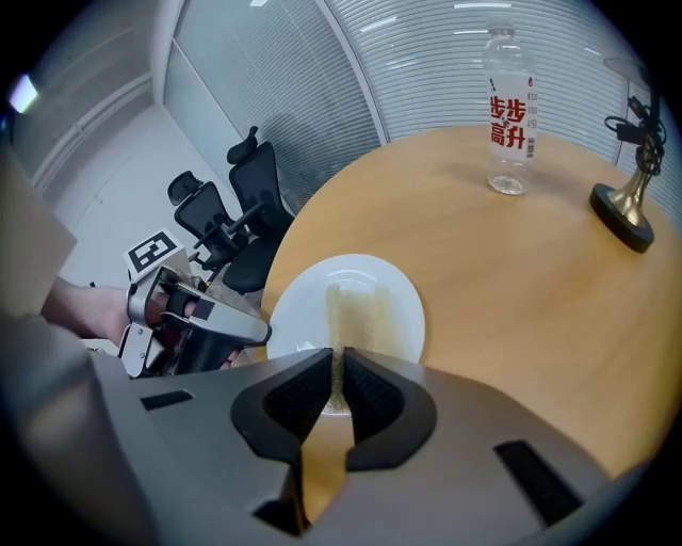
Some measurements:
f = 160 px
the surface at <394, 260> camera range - 17 cm
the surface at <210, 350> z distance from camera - 13 cm
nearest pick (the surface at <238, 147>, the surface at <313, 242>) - the surface at <313, 242>
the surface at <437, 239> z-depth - 16 cm
